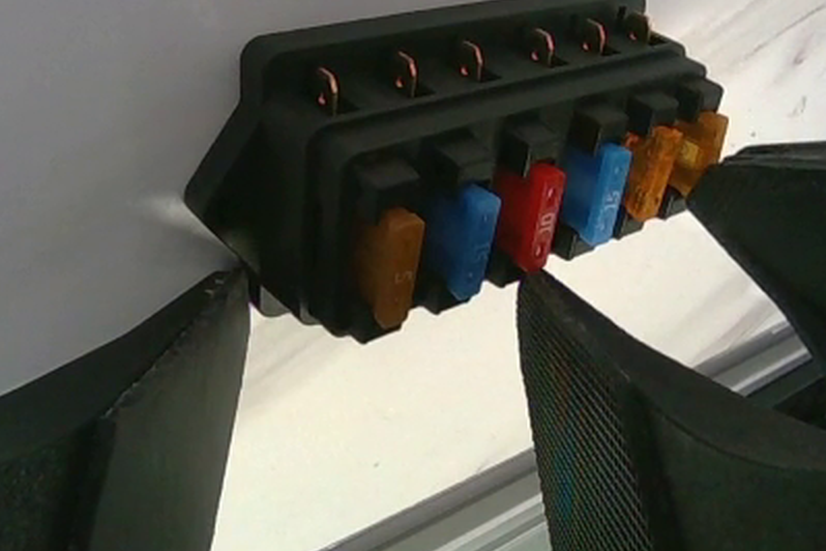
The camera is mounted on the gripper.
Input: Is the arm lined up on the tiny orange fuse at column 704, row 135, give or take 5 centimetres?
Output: No.
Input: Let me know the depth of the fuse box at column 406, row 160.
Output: 12.5 centimetres.
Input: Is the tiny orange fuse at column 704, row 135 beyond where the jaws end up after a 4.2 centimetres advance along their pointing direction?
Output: No.
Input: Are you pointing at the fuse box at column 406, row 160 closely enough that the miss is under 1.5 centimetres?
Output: No.
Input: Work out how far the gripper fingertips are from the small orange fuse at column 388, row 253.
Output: About 3.2 centimetres.
